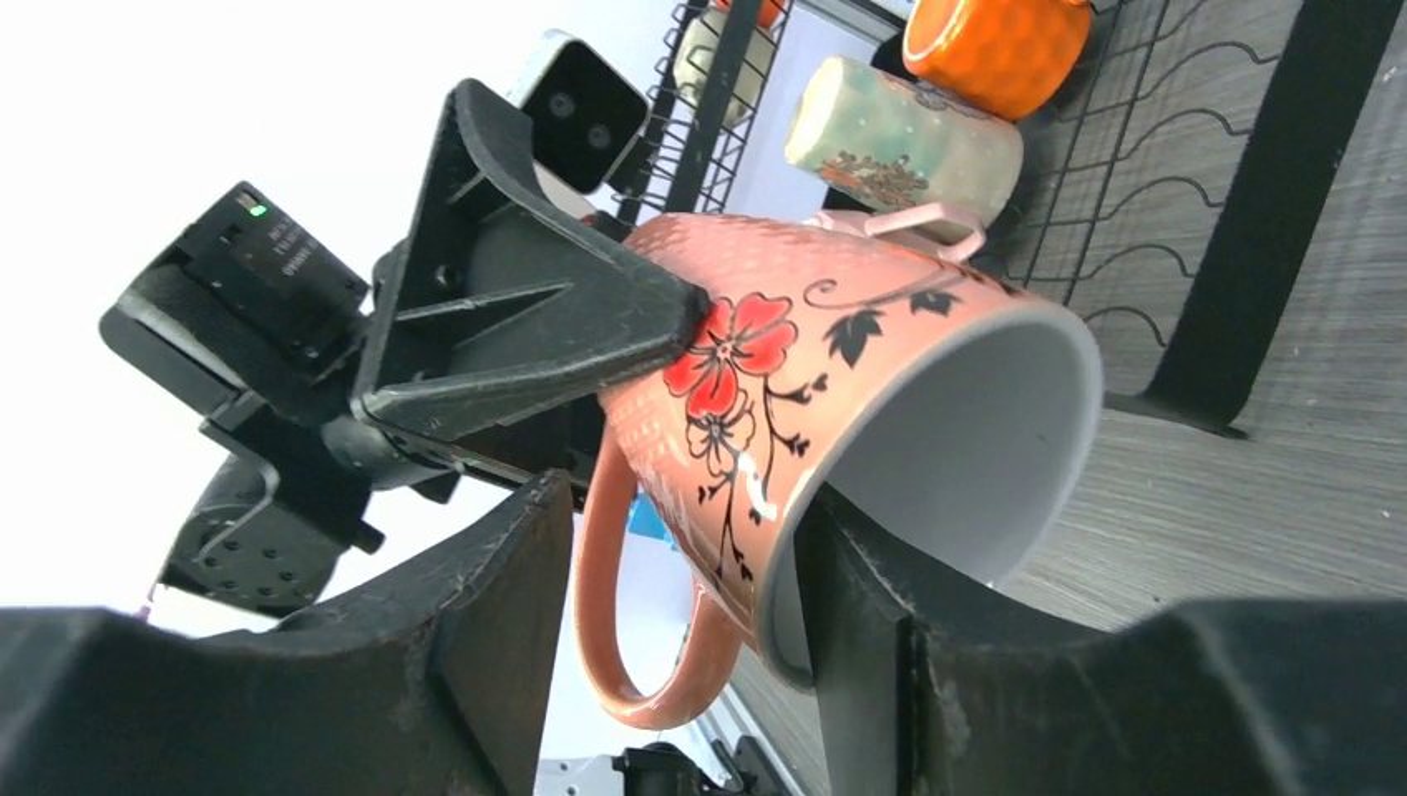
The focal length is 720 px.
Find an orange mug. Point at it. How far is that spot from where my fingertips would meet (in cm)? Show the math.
Where the fingertips would meet: pixel (680, 494), depth ~ 14.9 cm
Orange mug: pixel (989, 48), depth ~ 44.8 cm
Forward = object depth - fingertip depth = 44.8 - 14.9 = 29.9 cm
Right of the fingertips ~ 18.9 cm
Down from the fingertips ~ -24.3 cm
Distance = sqrt(forward**2 + right**2 + down**2) = sqrt(29.9**2 + 18.9**2 + (-24.3)**2) = 42.9 cm
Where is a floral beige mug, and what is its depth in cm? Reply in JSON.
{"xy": [881, 377], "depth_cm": 9.9}
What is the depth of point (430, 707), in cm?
6.7
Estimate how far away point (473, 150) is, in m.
0.177
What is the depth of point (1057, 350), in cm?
12.5
